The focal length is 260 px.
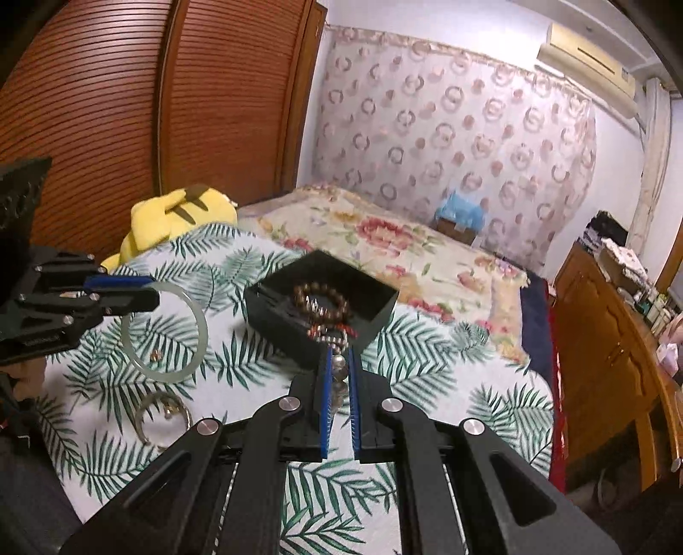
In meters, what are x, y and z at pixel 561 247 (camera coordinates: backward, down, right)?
(-1.525, -0.324, 1.760)

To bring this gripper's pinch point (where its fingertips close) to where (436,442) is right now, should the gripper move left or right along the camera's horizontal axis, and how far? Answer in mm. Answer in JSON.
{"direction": "right", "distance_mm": 25}

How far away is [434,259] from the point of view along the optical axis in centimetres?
113.4

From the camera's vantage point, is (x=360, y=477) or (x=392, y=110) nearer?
(x=360, y=477)

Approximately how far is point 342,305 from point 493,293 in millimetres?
928

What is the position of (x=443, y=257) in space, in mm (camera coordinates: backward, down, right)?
(-1160, -146, 483)

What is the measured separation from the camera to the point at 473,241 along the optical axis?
1880mm

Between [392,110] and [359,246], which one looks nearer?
[359,246]

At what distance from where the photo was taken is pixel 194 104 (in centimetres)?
68.0

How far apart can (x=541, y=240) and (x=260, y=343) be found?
7.046 ft

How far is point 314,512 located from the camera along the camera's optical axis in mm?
156

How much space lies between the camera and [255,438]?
6.1cm

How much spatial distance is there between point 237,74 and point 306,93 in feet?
4.21

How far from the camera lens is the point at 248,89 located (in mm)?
851

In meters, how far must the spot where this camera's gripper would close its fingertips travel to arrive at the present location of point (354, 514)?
0.15

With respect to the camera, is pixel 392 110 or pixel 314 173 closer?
pixel 392 110

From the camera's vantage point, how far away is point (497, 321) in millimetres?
843

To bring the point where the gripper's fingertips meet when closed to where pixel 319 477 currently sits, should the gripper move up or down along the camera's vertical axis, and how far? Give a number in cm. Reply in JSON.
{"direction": "down", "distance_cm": 12.5}

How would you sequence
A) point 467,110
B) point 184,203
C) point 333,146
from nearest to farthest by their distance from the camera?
point 184,203
point 467,110
point 333,146

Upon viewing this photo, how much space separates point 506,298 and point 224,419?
1.15 m

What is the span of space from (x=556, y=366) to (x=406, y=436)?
104.3cm

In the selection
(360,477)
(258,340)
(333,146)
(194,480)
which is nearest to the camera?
(194,480)

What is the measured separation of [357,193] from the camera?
2.21 meters

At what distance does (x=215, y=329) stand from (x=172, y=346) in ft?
0.19

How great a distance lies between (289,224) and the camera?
1087 millimetres

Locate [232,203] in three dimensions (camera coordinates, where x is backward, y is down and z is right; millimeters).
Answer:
(-799, -284, -360)

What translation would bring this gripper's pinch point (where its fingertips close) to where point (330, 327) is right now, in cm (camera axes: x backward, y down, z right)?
(-17.7, 0.9, -1.2)
